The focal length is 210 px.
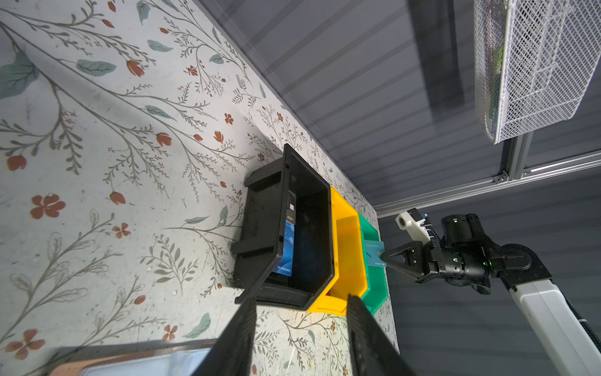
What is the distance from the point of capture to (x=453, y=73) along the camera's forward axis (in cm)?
43.9

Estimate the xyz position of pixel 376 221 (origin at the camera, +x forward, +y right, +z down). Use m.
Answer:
(0.827, 0.299, 0.123)

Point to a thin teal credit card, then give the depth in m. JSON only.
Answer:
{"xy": [376, 254], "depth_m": 0.448}

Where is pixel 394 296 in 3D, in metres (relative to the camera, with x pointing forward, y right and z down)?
(0.738, 0.332, 0.355)

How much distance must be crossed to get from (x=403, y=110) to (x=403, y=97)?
0.110ft

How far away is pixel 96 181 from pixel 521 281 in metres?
0.60

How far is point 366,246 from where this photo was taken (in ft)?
1.47

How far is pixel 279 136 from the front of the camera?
1.350 ft

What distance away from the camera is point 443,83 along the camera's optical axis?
45.7 cm

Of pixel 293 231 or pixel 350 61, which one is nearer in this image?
pixel 293 231

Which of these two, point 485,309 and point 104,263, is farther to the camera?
point 485,309

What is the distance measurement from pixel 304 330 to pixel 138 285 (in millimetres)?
242

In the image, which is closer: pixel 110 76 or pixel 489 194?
pixel 110 76

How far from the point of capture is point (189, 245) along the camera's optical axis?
0.714 feet

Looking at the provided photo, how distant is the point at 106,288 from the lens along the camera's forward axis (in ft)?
0.52

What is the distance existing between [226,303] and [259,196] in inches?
4.77

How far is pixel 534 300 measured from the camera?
0.35m

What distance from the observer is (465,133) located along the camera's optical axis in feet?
1.85
